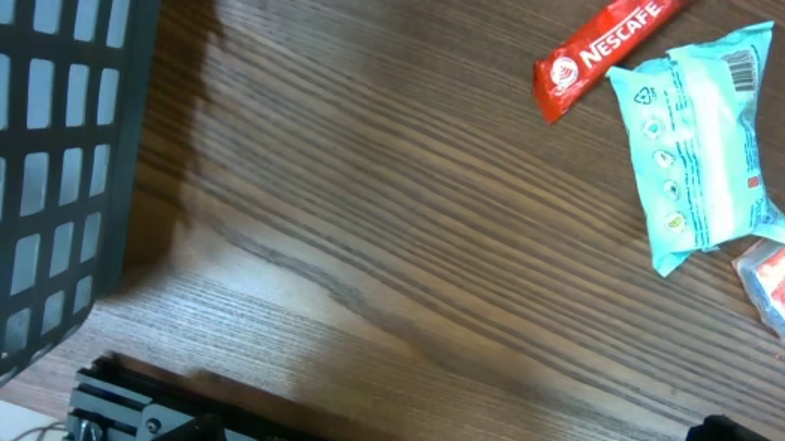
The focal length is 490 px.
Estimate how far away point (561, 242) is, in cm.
30.6
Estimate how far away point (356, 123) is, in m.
0.287
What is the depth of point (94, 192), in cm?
24.1
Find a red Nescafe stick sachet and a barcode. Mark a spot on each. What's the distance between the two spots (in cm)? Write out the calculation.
Red Nescafe stick sachet: pixel (580, 60), depth ≈ 26.6 cm
Barcode: pixel (740, 60), depth ≈ 24.5 cm
Offset across the image ≈ 7.7 cm
Depth offset = 26.6 − 24.5 = 2.1 cm
Total distance = √(offset across the image² + depth offset²) = √(7.7² + 2.1²) = 8.0 cm
